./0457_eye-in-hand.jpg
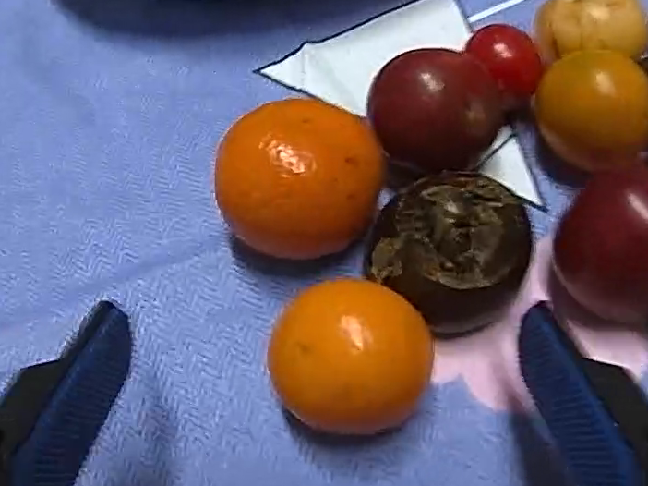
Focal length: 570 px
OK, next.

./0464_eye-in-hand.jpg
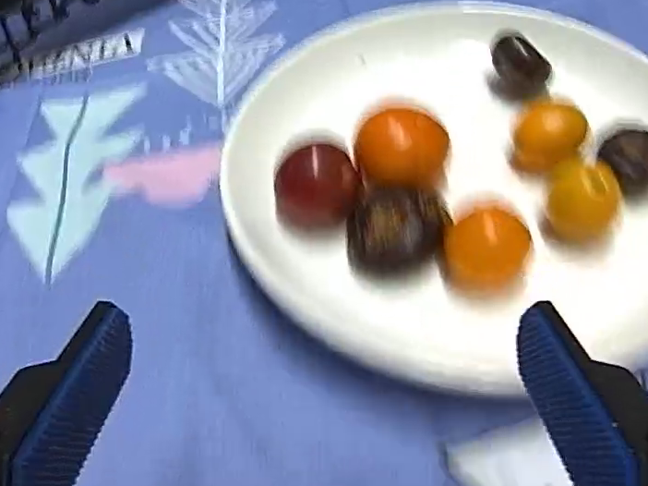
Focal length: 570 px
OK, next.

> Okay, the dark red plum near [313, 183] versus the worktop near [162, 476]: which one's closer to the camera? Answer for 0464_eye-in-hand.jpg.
the worktop
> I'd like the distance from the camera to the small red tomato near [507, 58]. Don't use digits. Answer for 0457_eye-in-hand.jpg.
one hundred sixty-eight millimetres
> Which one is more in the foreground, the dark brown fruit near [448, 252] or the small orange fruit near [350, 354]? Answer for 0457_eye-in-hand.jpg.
the small orange fruit
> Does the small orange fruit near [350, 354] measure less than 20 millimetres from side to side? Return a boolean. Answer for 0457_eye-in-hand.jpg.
false
